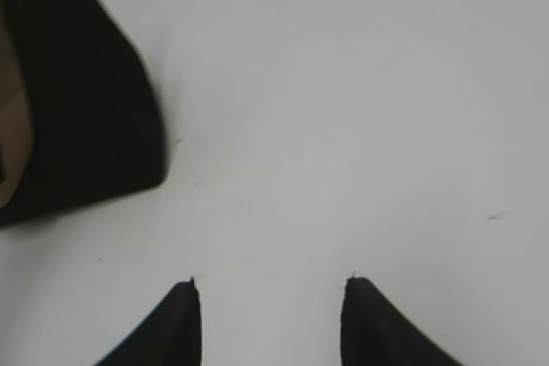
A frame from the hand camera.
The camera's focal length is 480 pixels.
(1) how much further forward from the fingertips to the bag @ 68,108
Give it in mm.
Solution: 283 millimeters
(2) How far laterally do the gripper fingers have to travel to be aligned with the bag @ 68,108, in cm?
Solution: 15.3 centimeters to the left
